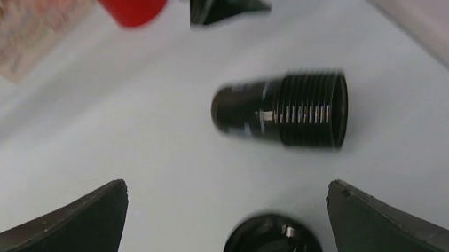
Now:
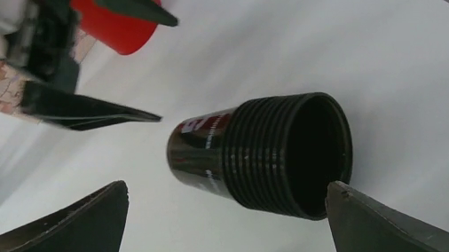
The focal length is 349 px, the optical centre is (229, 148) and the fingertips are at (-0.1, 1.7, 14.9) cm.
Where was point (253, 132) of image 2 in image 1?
[305, 96]
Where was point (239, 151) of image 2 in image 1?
[293, 108]
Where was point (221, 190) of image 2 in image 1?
[270, 135]
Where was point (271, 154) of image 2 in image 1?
[320, 111]
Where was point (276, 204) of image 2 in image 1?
[318, 143]
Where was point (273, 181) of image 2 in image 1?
[320, 128]
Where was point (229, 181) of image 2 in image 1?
[282, 128]
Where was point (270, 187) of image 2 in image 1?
[316, 132]
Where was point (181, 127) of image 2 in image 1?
[229, 88]
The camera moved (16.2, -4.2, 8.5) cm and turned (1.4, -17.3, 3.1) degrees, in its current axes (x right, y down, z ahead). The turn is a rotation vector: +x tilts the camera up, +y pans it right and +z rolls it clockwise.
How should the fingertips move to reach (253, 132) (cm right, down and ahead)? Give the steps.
Same point in image 1: (305, 96)
Lens distortion: small
Corrected for the turn = (305, 96) rotated by (-1.4, 17.3, -3.1) degrees = (423, 91)
Disparity in x = 423 − 253 = 170 px
Pixels from centre = 423 − 229 = 194 px
Depth = (focal length × move right − pixels from centre × move ahead) / disparity = (349 × 16.2 − 194 × 8.5) / 170 = (5653.8 − 1649) / 170 = 4004.8 / 170 = 23.6 cm
Right of the camera = (x − centre x) × depth / focal length = (253 − 229) × 23.6 / 349 = 1.6 cm
Down from the camera = (y − centre y) × depth / focal length = (132 − 148) × 23.6 / 349 = -1.1 cm
Offset = (right, down, depth) − fingertips = (1.6, -1.1, 23.6) − (-0.1, 1.7, 14.9) = (1.7, -2.8, 8.7) cm
If I closed now, would that point be between the fingertips? no
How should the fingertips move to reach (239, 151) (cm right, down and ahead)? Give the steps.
Same point in image 1: (293, 108)
Lens distortion: small
Corrected for the turn = (293, 108) rotated by (-1.4, 17.3, -3.1) degrees = (409, 106)
Disparity in x = 409 − 239 = 170 px
Pixels from centre = 409 − 229 = 180 px
Depth = (focal length × move right − pixels from centre × move ahead) / disparity = (349 × 16.2 − 180 × 8.5) / 170 = (5653.8 − 1530) / 170 = 4123.8 / 170 = 24.3 cm
Right of the camera = (x − centre x) × depth / focal length = (239 − 229) × 24.3 / 349 = 0.7 cm
Down from the camera = (y − centre y) × depth / focal length = (151 − 148) × 24.3 / 349 = 0.2 cm
Offset = (right, down, depth) − fingertips = (0.7, 0.2, 24.3) − (-0.1, 1.7, 14.9) = (0.8, -1.5, 9.4) cm
If I closed now, would that point be between the fingertips? no
